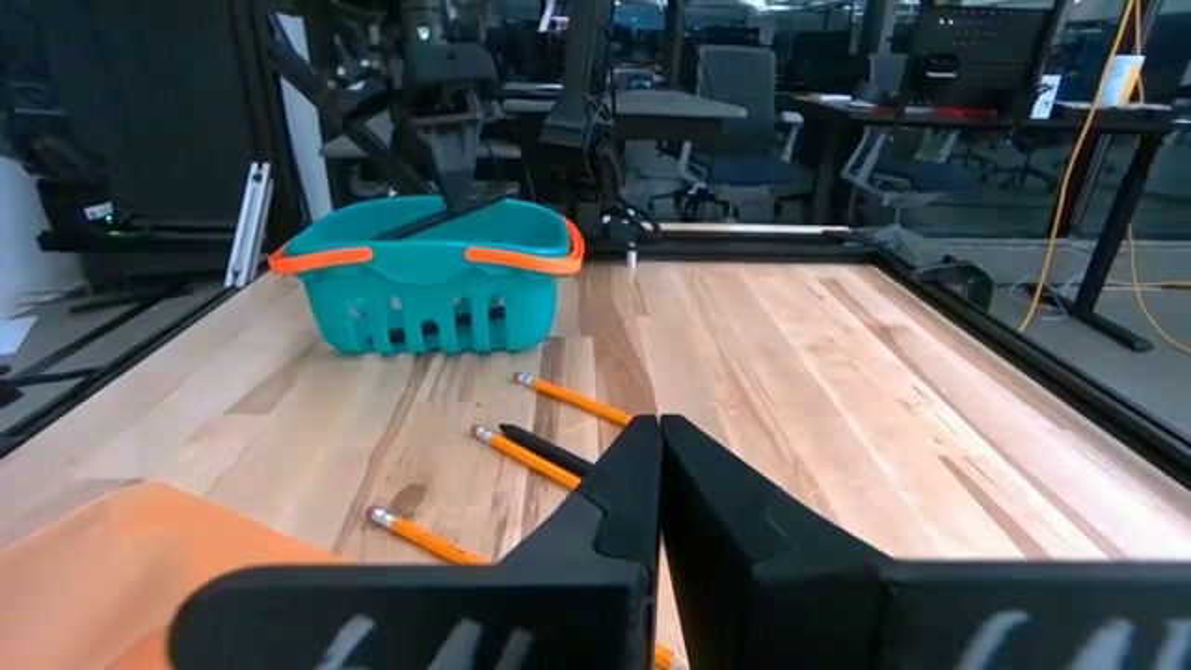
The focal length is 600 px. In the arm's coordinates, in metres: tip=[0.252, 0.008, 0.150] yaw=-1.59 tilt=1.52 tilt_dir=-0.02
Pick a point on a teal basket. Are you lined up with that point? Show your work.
Teal basket: pixel (449, 289)
Going straight down, the gripper lands: below the picture
Gap right in the picture ≈ -0.126 m
Gap up in the picture ≈ 0.343 m
Picture right, in the arm's axes = (cos(yaw), sin(yaw)) = (cos(-1.59), sin(-1.59)) = (-0.019, -1.000)
Picture up, in the arm's axes = (-sin(yaw), cos(yaw)) = (1.000, -0.019)
Move = gap right × picture right + gap up × picture up = -0.126 × (-0.019, -1.000) + 0.343 × (1.000, -0.019) = (0.345, 0.119) m
New position = tip + move = (0.252, 0.008) + (0.345, 0.119) = (0.597, 0.127) m
Length of the move = √(0.345² + 0.119²) = 0.365 m
Lined up (within 0.02 m)? 0.365 ≥ 0.02, so no
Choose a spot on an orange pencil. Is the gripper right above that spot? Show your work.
Orange pencil: pixel (486, 434)
Going straight down, the gripper lands: below the picture
Gap right in the picture ≈ -0.083 m
Gap up in the picture ≈ 0.247 m
Picture right, in the arm's axes = (cos(yaw), sin(yaw)) = (cos(-1.59), sin(-1.59)) = (-0.019, -1.000)
Picture up, in the arm's axes = (-sin(yaw), cos(yaw)) = (1.000, -0.019)
Move = gap right × picture right + gap up × picture up = -0.083 × (-0.019, -1.000) + 0.247 × (1.000, -0.019) = (0.249, 0.078) m
New position = tip + move = (0.252, 0.008) + (0.249, 0.078) = (0.501, 0.086) m
Length of the move = √(0.249² + 0.078²) = 0.261 m
Lined up (within 0.02 m)? 0.261 ≥ 0.02, so no
